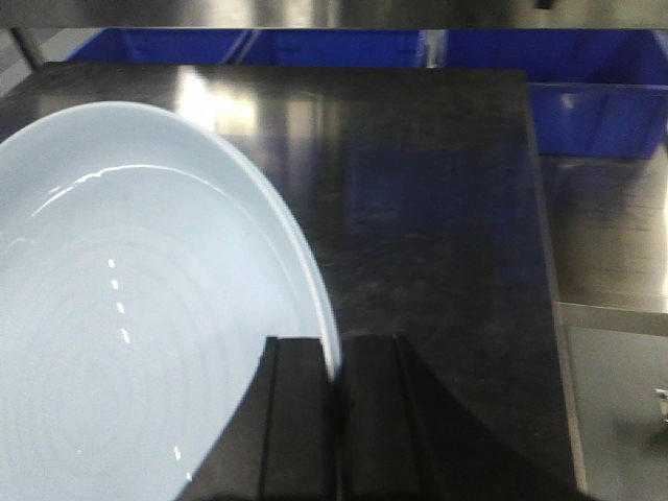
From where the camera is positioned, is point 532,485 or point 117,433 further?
point 117,433

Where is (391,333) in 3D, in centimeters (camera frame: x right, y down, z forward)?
(3.8, 6.6, 34.4)

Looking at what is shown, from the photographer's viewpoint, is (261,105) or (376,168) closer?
(376,168)

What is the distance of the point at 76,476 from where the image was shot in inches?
6.91

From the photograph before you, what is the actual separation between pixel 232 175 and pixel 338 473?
0.089 meters

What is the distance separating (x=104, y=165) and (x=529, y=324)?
0.283m

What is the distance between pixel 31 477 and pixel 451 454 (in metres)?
0.162

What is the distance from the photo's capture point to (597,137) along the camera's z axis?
0.964 metres

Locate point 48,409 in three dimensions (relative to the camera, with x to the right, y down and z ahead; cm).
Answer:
(-10.1, 6.2, 18.5)

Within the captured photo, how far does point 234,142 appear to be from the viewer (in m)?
0.524

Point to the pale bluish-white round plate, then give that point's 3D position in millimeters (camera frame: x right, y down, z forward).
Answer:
(137, 314), at (-69, 29, 183)

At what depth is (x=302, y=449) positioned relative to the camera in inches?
3.21

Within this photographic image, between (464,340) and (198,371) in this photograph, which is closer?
(198,371)

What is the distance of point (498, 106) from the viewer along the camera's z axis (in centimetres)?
52.2

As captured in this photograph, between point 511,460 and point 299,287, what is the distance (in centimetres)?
7.3

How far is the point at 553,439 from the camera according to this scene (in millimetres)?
297

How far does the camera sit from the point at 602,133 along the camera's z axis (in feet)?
3.136

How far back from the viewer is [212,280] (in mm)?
174
